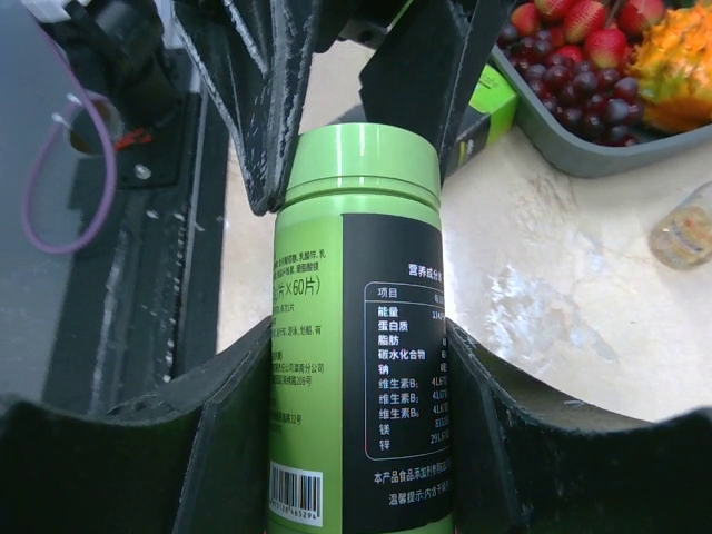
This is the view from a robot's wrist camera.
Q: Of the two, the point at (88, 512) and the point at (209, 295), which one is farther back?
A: the point at (209, 295)
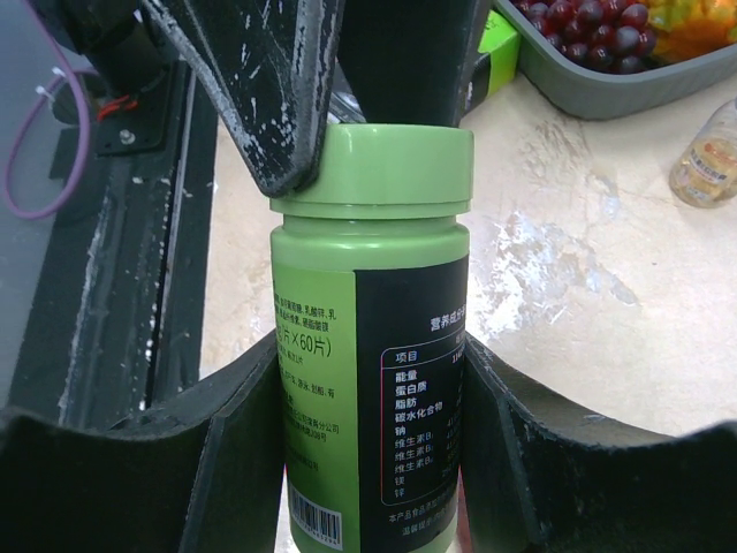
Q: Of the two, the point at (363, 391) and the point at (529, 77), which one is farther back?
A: the point at (529, 77)
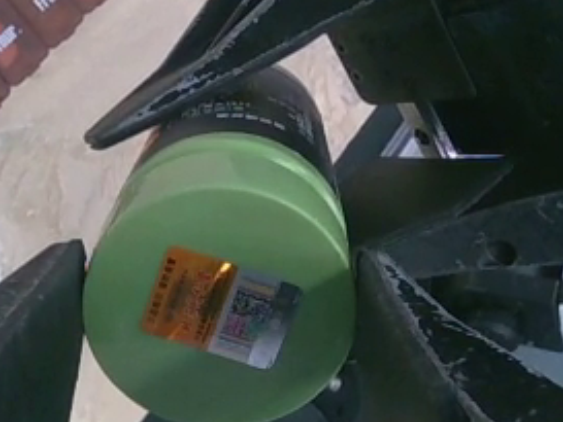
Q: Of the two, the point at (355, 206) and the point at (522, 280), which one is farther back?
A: the point at (522, 280)
